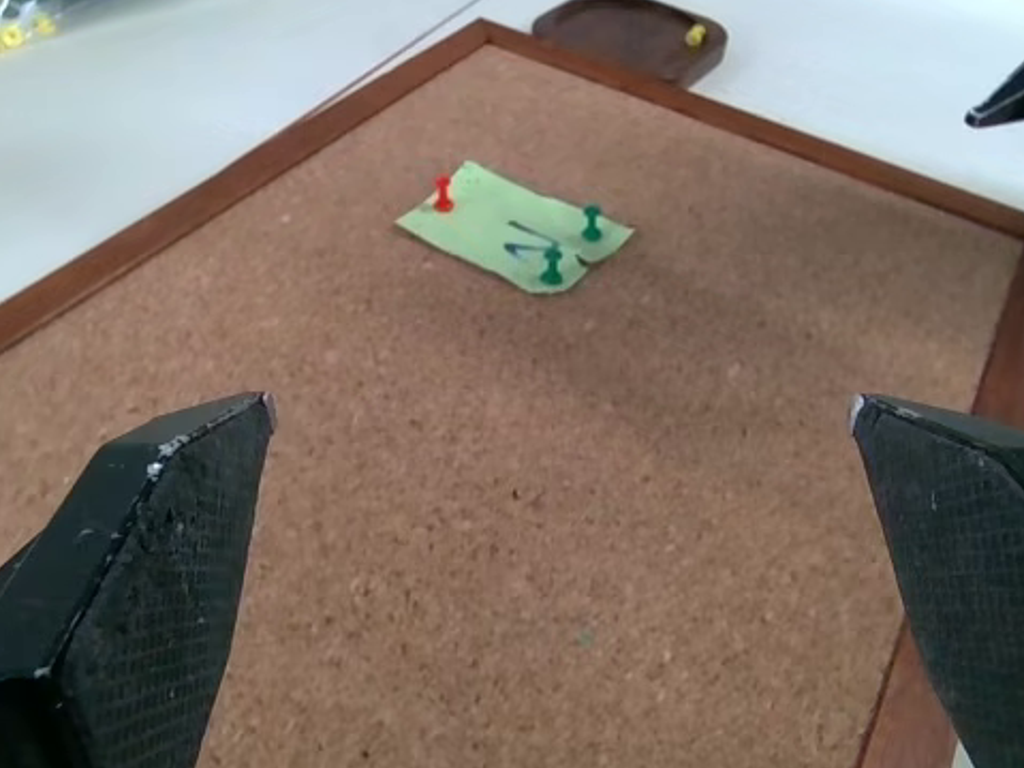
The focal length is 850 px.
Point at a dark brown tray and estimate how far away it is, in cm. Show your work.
Position in the image: (633, 31)
Edge pixels: (552, 8), (719, 61)
Apparent span = sqrt((719 - 552)^2 + (61 - 8)^2) = 175 px
Actual span: about 9.5 cm
Distance = focal length * actual span / apparent span = 850 * 9.5 / 175 = 46.1 cm
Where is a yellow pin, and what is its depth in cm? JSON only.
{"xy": [695, 37], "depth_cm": 43.5}
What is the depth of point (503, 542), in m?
0.224
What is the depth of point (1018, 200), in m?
0.360
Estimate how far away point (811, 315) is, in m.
0.294
